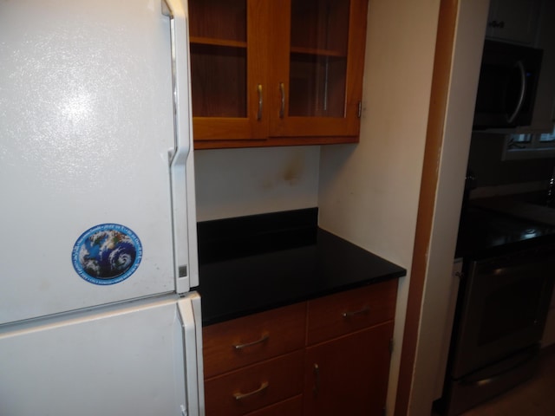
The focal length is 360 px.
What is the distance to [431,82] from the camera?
113 cm

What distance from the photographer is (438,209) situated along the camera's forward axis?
118 centimetres

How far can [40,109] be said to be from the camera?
665mm

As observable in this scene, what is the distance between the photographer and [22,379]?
758 mm

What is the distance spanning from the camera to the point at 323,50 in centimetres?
134

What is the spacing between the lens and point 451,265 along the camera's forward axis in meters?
1.31

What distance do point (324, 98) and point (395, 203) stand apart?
1.58 feet

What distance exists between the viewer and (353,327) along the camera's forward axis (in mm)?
1330

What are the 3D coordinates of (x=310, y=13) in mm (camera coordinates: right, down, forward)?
(119, -691, 1277)

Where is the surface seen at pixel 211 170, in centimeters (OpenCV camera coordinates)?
(-28, -16, 152)

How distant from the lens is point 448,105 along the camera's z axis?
1.10 m

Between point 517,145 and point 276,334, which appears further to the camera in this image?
point 517,145

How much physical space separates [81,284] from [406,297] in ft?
3.60

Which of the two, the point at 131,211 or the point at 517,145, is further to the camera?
the point at 517,145

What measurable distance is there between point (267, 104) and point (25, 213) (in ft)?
2.57

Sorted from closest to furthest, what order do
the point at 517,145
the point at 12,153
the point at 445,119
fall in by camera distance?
the point at 12,153 → the point at 445,119 → the point at 517,145

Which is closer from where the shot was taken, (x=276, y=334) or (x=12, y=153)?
(x=12, y=153)

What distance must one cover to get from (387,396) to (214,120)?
131cm

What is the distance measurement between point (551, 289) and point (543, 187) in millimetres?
1010

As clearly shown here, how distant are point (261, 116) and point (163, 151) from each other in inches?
20.2

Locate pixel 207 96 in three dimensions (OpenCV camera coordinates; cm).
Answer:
(-23, -36, 117)

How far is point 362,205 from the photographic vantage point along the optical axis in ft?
4.92

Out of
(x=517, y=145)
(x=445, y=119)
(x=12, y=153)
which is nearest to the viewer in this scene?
(x=12, y=153)
